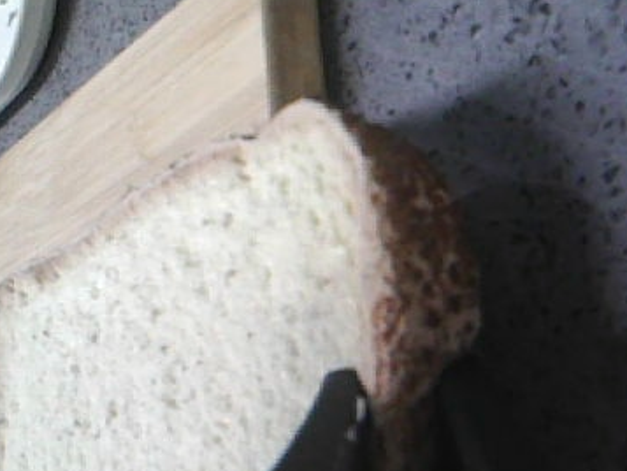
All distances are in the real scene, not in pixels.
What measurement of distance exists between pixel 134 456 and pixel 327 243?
0.200ft

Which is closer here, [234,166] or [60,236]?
[234,166]

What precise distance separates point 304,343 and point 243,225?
0.027 meters

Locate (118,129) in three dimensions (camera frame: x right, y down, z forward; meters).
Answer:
(-0.051, -0.028, 0.234)

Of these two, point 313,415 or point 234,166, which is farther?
point 234,166

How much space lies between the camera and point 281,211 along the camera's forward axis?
14.1cm

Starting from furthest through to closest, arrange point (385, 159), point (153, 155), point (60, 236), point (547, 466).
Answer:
point (60, 236)
point (153, 155)
point (385, 159)
point (547, 466)

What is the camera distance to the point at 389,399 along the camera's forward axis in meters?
0.102

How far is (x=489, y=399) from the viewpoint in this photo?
0.333ft

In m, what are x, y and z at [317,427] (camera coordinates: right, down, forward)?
(0.000, 0.021, 0.097)

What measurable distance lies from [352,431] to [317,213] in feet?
0.152

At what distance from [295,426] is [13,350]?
104 mm

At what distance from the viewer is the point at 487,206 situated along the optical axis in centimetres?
15.2

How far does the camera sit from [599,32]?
0.464ft

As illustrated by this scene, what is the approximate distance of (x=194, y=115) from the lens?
206 mm

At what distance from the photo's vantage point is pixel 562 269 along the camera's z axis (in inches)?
5.44

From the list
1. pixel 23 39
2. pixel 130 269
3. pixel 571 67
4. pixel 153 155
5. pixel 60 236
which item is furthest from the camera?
pixel 23 39

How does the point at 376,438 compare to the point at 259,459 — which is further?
the point at 259,459

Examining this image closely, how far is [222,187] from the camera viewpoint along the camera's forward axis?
0.156 metres

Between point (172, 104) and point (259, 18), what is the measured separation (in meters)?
0.035

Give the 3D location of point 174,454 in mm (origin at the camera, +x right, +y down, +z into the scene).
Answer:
(-23, 37, 153)

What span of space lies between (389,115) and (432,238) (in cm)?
6.8

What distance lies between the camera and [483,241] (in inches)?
5.97
